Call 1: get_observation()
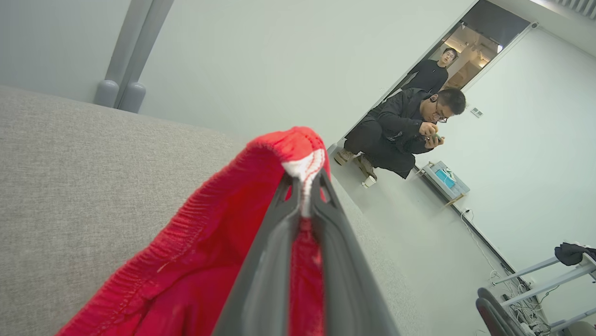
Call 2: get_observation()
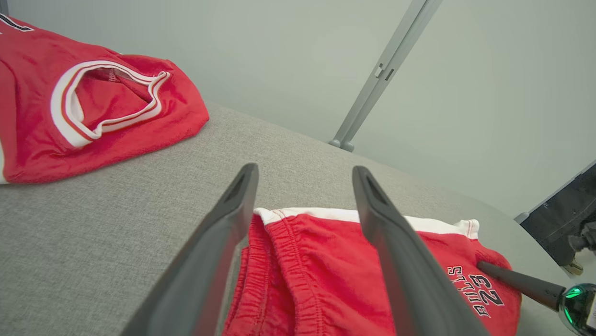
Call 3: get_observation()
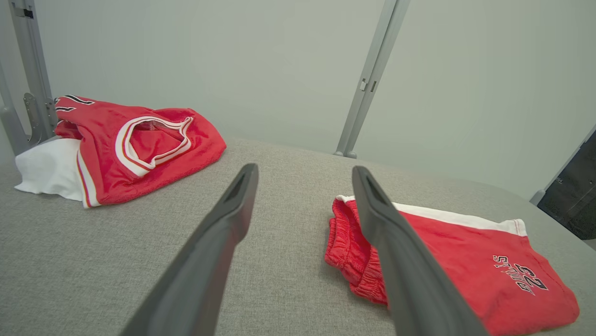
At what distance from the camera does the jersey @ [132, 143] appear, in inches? 12.4 inches
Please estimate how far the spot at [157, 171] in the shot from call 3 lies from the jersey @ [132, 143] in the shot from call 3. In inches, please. 2.7 inches
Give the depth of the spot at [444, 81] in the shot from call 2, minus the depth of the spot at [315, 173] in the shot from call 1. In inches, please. 21.7 inches
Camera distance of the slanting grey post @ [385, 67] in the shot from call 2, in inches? 24.2 inches
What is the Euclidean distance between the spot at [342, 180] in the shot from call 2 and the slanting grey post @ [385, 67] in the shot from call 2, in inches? 17.1 inches
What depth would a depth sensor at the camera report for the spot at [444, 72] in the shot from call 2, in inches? 24.8 inches
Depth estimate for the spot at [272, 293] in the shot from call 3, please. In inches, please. 8.5 inches
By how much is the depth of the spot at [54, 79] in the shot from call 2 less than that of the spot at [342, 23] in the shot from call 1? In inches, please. 18.7 inches
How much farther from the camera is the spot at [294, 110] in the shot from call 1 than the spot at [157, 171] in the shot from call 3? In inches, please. 22.7 inches
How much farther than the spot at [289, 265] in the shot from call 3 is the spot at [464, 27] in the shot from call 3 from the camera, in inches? 15.9 inches
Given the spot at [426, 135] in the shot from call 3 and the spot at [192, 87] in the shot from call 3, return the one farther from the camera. the spot at [426, 135] in the shot from call 3
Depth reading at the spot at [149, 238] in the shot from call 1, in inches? 7.5 inches
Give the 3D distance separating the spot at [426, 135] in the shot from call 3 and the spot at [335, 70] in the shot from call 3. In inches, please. 15.9 inches
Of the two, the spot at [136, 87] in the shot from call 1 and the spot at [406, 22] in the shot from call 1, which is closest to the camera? the spot at [136, 87] in the shot from call 1
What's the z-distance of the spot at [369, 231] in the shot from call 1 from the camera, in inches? 19.5 inches
